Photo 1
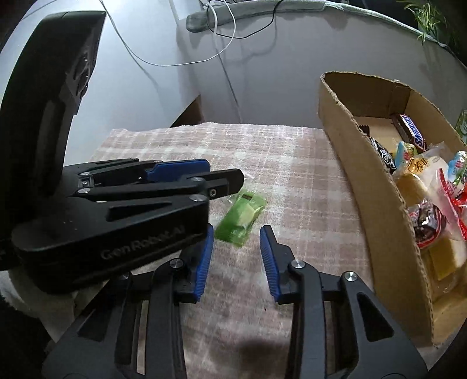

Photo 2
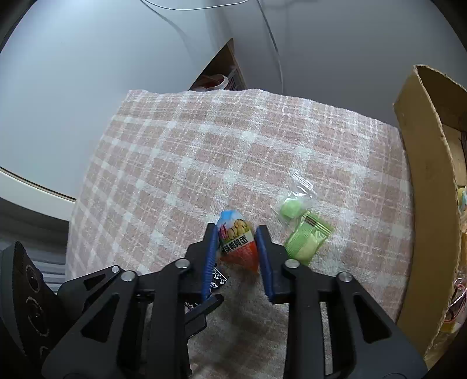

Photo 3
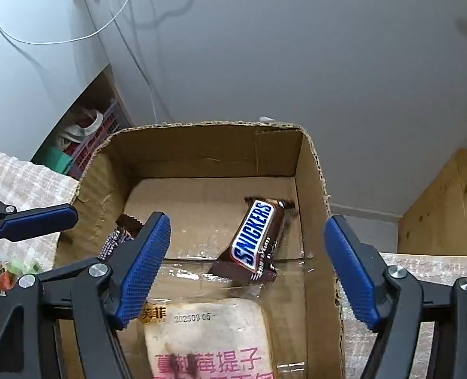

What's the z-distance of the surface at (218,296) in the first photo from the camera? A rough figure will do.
4 inches
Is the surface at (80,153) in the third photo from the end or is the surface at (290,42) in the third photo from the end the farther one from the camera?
the surface at (290,42) in the third photo from the end
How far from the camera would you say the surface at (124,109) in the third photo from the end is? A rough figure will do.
13 inches
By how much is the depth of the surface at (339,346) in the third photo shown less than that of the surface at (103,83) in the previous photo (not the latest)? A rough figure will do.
4 inches
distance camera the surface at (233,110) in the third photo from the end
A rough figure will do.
25 inches
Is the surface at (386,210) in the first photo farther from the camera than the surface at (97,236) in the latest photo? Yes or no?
no
